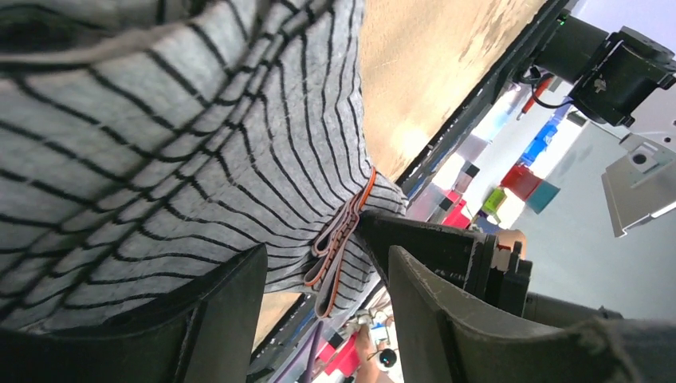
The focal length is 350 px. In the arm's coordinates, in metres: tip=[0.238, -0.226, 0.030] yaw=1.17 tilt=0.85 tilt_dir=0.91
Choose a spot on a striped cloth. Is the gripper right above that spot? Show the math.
Striped cloth: pixel (184, 155)
Spot straight below the gripper: (300, 228)
Error right in the picture ≈ -0.027 m
Error up in the picture ≈ 0.081 m
Picture right, in the arm's axes = (cos(yaw), sin(yaw)) = (cos(1.17), sin(1.17)) = (0.390, 0.921)
Picture up, in the arm's axes = (-sin(yaw), cos(yaw)) = (-0.921, 0.390)
Move = error right * picture right + error up * picture up = -0.027 * (0.390, 0.921) + 0.081 * (-0.921, 0.390) = (-0.085, 0.007) m
New position = tip + move = (0.238, -0.226) + (-0.085, 0.007) = (0.153, -0.219) m
Length of the move = sqrt((-0.085)^2 + 0.007^2) = 0.085 m
Lined up (within 0.02 m)? 0.085 >= 0.02, so no
